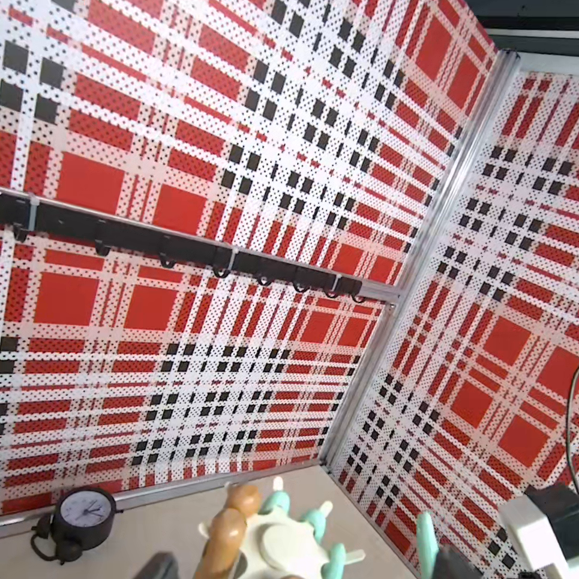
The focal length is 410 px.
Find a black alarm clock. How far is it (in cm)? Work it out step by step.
Position in the image: (78, 527)
Opposite edges: (56, 506), (94, 546)
Span in pixels = √((94 - 56)² + (546 - 506)²) = 55 px
True span ≈ 8.2 cm
Depth = focal length × true span / span in pixels = 410 × 8.2 / 55 = 61.1 cm
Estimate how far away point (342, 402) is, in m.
1.06
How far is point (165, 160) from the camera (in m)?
0.52
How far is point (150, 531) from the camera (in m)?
0.69
